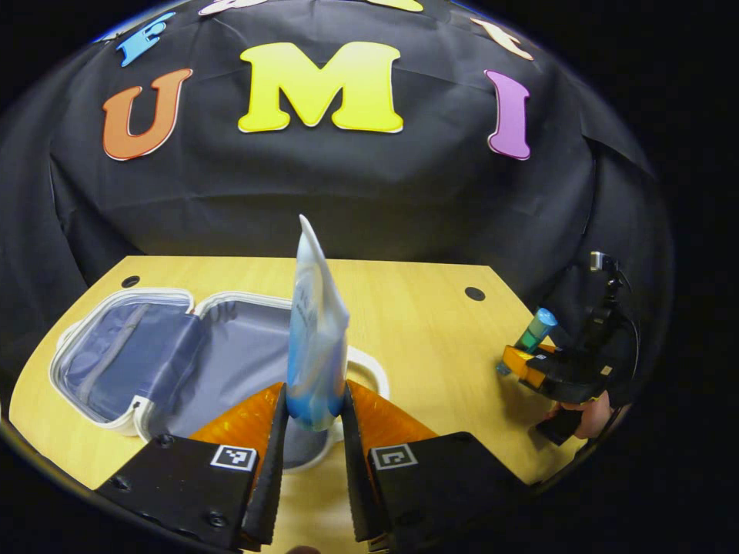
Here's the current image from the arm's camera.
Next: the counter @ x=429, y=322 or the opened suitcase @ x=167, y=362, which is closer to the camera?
The opened suitcase.

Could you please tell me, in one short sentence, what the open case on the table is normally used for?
It is normally used for packing and carrying belongings.

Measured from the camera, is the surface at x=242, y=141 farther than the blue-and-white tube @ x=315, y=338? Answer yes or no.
yes

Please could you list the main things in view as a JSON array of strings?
["open case", "white-and-blue tube", "gripper with orange fingers", "second gripper", "blue-and-green tube", "hand", "wooden table", "black cloth backdrop", "colourful letters"]

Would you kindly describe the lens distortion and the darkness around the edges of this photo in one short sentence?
The photo has a strong wide-angle fisheye curve, with black areas around its edges.

